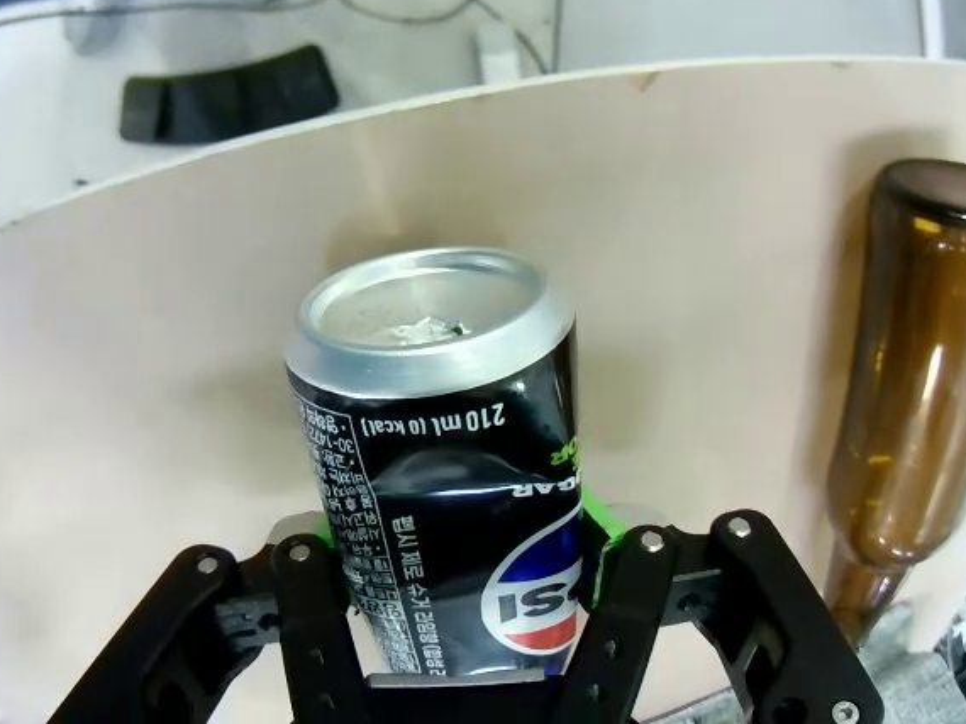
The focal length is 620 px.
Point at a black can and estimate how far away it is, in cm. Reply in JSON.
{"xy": [429, 358], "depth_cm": 8.9}
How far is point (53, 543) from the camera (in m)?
0.133
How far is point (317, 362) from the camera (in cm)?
9.3
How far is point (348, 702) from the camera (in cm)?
7.3
